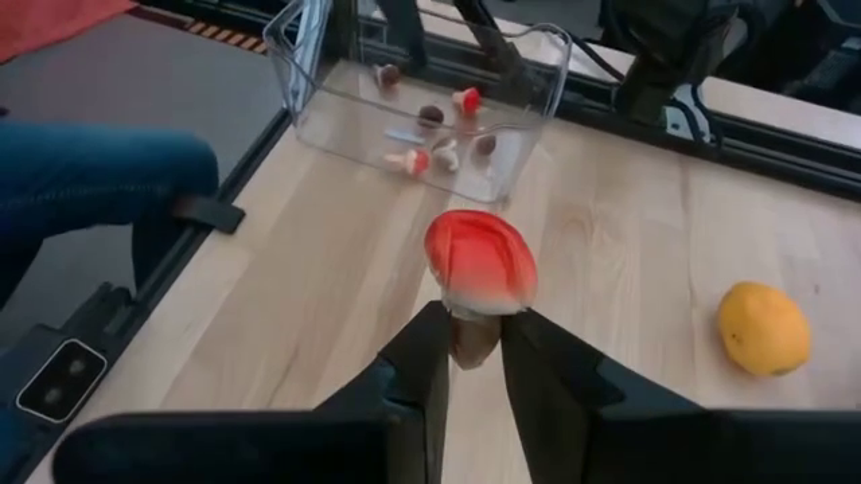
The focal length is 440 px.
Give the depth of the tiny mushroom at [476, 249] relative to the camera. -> 9 centimeters
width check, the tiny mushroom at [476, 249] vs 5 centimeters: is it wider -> no
